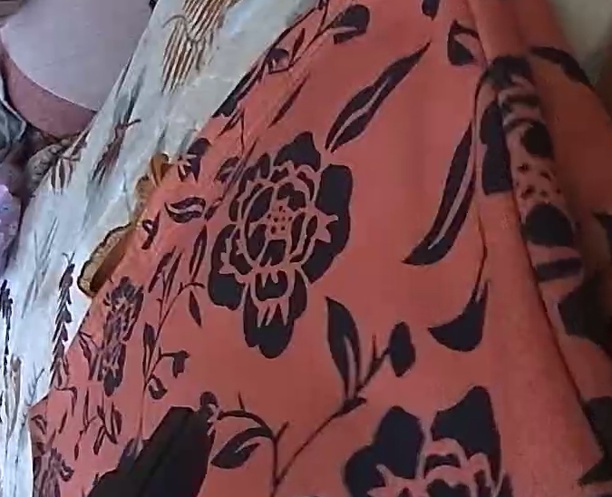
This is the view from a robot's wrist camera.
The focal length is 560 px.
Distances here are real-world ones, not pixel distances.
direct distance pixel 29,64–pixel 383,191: 706 mm
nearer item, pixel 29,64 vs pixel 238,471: pixel 238,471
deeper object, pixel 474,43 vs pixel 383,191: pixel 383,191
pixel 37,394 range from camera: 572 mm
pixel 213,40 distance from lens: 373 mm
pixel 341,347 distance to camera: 141 mm
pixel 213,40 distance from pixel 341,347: 298 mm
